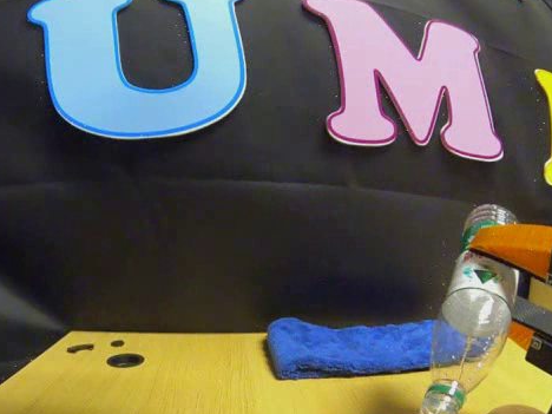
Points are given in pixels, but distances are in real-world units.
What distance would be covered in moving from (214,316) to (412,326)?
0.335 meters

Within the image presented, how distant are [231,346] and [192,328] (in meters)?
0.078

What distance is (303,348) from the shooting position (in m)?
0.488

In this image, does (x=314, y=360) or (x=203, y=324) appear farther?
(x=203, y=324)

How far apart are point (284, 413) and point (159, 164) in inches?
15.46

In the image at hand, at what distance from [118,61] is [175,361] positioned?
498 millimetres

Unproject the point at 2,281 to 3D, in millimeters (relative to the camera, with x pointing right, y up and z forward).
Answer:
(-451, -129, 489)

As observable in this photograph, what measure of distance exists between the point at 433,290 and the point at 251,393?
0.390 meters

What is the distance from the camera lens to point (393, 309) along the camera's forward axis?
1.985 ft

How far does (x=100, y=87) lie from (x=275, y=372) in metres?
0.503

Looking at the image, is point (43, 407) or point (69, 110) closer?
point (43, 407)

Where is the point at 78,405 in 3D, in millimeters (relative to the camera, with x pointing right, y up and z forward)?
(-197, -239, 301)

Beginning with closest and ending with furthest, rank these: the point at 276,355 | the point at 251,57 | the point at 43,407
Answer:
the point at 43,407
the point at 276,355
the point at 251,57

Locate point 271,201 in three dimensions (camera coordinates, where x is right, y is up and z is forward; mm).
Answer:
(-6, 9, 542)

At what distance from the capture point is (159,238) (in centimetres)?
52.7

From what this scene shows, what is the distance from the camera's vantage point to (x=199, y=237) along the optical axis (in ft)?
1.762

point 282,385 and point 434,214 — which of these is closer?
point 282,385

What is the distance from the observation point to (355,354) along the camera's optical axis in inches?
18.64

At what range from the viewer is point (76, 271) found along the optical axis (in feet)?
1.692

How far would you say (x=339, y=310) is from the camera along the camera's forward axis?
0.593 m

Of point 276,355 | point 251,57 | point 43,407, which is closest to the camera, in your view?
point 43,407

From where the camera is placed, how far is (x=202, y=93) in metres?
0.498

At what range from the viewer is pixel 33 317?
20.52 inches
